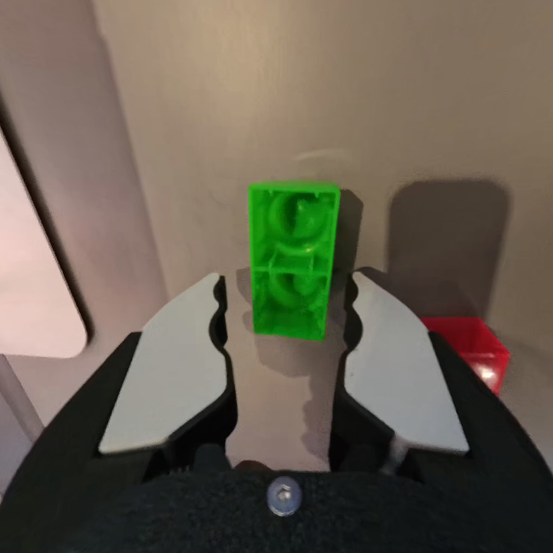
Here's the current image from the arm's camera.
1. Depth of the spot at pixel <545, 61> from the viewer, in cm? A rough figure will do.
10 cm
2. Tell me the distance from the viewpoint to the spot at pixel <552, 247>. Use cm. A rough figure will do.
13 cm
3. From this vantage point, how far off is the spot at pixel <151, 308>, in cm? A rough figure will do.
18 cm
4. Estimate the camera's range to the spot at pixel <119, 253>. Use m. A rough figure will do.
0.17 m
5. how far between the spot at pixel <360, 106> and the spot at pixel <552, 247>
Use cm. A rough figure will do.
11 cm
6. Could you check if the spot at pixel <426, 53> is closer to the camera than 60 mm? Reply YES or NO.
NO
